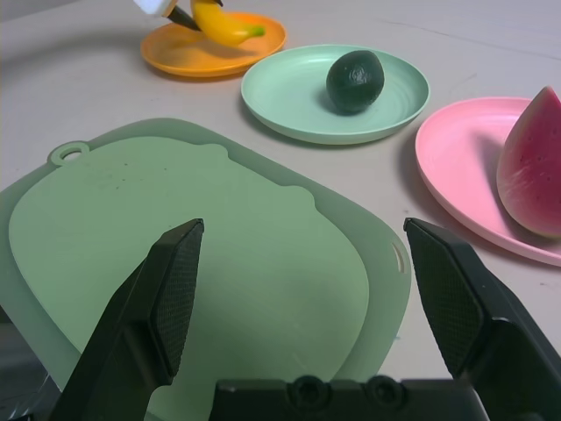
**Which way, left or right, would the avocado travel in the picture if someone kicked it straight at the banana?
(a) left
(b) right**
(a)

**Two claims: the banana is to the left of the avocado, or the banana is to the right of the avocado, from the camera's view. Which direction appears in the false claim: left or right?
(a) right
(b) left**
(a)

